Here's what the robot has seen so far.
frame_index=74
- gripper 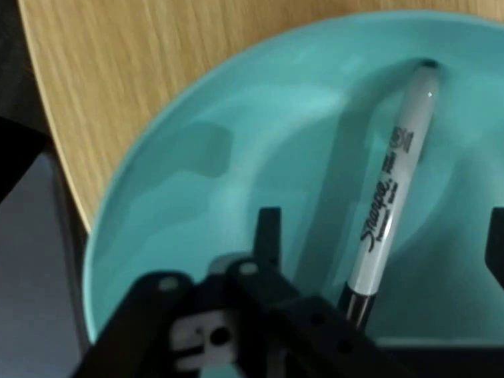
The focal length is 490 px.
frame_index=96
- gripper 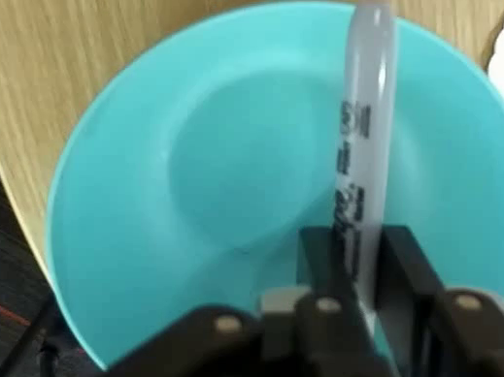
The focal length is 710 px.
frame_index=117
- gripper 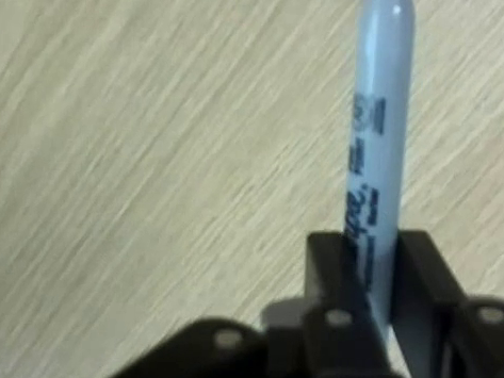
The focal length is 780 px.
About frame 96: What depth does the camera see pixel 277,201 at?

30.5 cm from the camera.

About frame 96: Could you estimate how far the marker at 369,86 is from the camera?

Looks like 15.4 cm.

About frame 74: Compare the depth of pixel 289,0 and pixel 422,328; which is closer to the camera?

Pixel 289,0 is in front.

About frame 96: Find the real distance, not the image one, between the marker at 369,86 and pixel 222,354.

My estimate is 7.0 cm.

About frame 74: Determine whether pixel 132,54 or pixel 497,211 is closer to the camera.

Pixel 497,211 is the nearer one.

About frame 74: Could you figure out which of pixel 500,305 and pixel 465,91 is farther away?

pixel 500,305

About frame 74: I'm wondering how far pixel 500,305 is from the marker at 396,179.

Approximately 7.2 cm.

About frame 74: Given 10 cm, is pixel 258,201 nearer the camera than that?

No.

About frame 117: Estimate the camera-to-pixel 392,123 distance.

15.7 cm or so.

